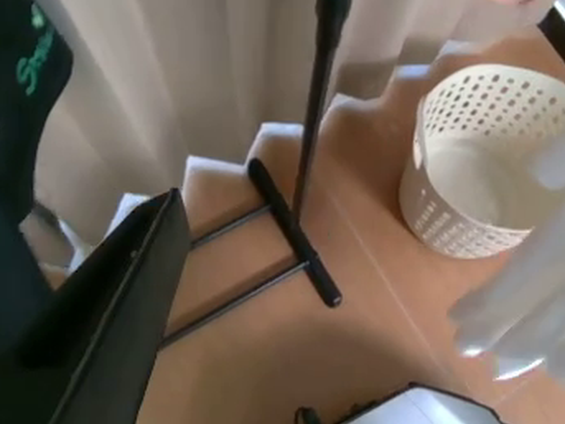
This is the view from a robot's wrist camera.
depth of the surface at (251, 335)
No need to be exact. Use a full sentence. Judging by eye, the surface at (251, 335) is 4 feet from the camera.
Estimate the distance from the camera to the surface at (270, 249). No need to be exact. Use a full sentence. Looking through the camera, the surface at (270, 249) is about 4 feet away.
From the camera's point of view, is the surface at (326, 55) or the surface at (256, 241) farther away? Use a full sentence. Between the surface at (256, 241) and the surface at (326, 55), the one lying at greater depth is the surface at (256, 241).
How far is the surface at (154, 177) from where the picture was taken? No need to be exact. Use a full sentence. The picture puts the surface at (154, 177) at a depth of 4 feet.
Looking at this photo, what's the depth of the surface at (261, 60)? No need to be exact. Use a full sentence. The depth at the surface at (261, 60) is 3 feet.
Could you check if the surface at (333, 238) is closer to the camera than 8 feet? yes
